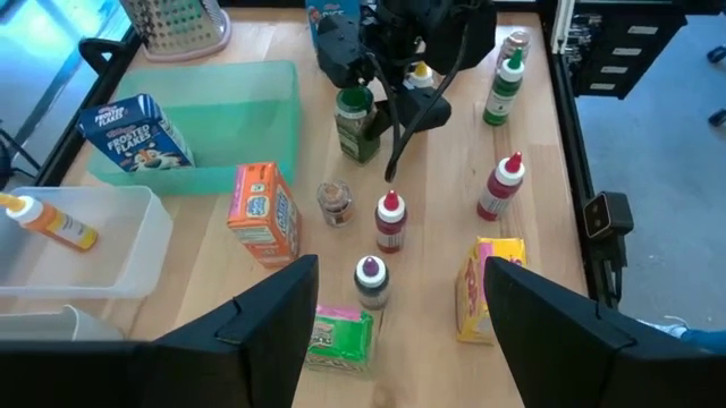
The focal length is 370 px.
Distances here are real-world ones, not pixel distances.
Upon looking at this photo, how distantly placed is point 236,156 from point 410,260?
29.2 centimetres

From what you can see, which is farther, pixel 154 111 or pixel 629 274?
pixel 629 274

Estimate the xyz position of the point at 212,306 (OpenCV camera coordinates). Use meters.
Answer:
(-0.181, 0.117, 0.432)

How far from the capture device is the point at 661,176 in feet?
4.64

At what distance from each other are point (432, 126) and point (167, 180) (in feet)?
1.12

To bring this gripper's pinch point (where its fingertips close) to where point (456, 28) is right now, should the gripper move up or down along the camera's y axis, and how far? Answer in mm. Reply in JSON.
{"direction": "up", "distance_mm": 162}

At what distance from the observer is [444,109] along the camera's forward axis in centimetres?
38.4

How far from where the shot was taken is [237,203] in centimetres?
35.1

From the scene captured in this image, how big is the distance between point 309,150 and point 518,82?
0.972 ft

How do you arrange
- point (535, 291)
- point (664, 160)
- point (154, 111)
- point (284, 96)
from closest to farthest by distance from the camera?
1. point (535, 291)
2. point (154, 111)
3. point (284, 96)
4. point (664, 160)

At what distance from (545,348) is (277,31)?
712 millimetres

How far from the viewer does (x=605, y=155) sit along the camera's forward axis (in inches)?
57.65

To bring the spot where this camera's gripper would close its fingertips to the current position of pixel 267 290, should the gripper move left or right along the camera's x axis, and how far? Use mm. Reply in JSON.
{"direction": "left", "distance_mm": 32}

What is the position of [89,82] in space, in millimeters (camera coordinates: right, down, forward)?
(-1433, -649, 1877)

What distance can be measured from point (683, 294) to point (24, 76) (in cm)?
310.7

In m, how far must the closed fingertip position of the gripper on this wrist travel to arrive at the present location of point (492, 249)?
0.23

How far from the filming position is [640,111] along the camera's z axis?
1563 millimetres

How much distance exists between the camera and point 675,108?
156.6 cm

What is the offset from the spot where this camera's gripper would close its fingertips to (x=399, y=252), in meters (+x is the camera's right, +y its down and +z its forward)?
(0.031, 0.036, 0.343)

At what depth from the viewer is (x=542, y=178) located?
49.1 centimetres

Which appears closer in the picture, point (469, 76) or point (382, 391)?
point (382, 391)

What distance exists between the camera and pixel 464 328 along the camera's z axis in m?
0.36

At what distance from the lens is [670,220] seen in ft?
4.36

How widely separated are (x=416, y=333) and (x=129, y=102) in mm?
416

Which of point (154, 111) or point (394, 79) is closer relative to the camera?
point (394, 79)

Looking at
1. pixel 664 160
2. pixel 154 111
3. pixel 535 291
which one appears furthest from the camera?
pixel 664 160

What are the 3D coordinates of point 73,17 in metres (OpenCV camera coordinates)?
(-1.736, -1.126, 2.152)
